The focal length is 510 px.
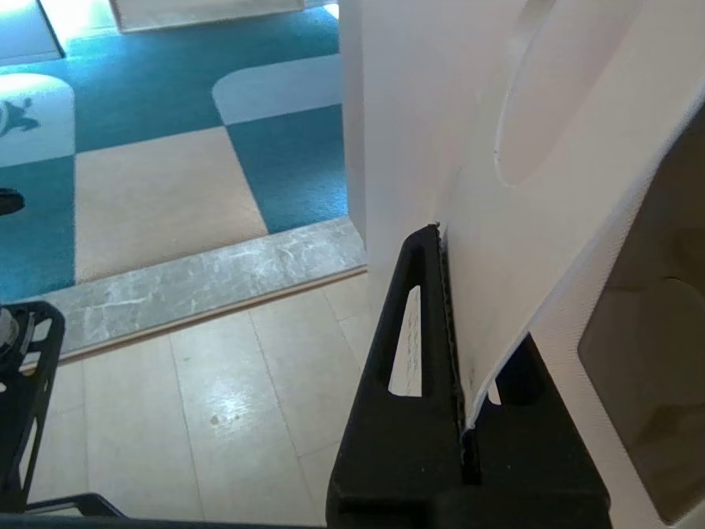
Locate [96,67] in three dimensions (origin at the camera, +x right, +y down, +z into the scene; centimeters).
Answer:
(-115.8, -89.8, 243.7)

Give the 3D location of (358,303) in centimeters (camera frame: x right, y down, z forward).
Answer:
(1.9, 10.3, 134.3)

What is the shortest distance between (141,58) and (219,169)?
107.9 centimetres

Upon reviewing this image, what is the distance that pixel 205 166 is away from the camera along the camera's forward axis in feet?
5.96

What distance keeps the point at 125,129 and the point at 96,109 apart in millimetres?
232

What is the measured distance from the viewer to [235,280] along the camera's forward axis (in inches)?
55.26

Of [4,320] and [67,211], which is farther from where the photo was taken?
[67,211]

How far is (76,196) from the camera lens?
68.18 inches

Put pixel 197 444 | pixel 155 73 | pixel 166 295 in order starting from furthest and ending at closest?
pixel 155 73 → pixel 166 295 → pixel 197 444

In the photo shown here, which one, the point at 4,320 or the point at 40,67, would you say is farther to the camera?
the point at 40,67

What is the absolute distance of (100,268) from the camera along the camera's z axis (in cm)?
148.1

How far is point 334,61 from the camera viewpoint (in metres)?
2.38

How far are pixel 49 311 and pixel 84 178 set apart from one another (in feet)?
4.29

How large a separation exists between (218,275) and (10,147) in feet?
3.73

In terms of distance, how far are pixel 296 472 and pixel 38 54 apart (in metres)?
2.38

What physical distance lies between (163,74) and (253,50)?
1.415ft

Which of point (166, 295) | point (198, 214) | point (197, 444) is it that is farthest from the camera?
point (198, 214)

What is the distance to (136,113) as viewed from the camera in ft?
6.95

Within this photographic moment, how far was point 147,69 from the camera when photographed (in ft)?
7.86

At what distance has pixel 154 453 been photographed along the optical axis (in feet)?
3.58

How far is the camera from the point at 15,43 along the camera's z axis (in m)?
2.42

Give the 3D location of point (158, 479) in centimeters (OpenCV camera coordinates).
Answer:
(-38.6, 43.2, 105.0)

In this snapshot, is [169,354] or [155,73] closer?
[169,354]
